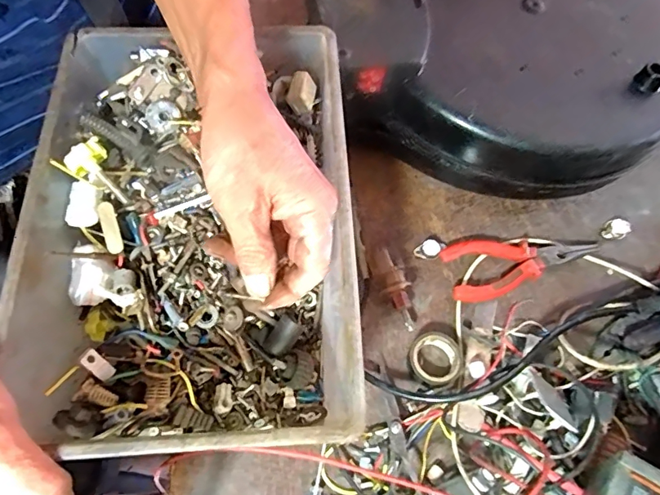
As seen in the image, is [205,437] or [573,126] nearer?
[205,437]

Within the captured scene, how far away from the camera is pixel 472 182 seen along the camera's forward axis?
43.1 cm

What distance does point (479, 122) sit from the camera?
38.6 cm

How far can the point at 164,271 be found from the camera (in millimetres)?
335

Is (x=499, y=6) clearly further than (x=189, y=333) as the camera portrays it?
Yes

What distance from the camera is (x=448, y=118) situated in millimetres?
389

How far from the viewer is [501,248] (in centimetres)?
43.9

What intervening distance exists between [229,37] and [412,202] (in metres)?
0.260

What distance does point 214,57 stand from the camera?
27.3cm

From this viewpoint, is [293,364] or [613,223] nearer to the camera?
[293,364]

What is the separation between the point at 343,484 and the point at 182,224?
0.752ft

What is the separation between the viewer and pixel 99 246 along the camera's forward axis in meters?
0.326

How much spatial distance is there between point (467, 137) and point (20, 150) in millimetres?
361

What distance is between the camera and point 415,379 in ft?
1.298

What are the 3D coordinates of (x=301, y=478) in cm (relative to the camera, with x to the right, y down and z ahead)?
(-2.2, 17.5, 35.9)

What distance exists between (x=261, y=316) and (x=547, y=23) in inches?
14.66

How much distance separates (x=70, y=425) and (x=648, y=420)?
1.419 ft

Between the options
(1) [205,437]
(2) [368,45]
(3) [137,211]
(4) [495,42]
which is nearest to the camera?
(1) [205,437]

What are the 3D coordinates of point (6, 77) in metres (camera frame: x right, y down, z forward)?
(-0.227, -0.120, 0.332)

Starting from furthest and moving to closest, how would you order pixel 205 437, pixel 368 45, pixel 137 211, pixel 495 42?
pixel 495 42
pixel 368 45
pixel 137 211
pixel 205 437

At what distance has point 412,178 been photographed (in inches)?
19.28

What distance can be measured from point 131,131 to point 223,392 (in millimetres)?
193

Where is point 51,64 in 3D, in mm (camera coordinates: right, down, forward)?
(-206, -136, 351)
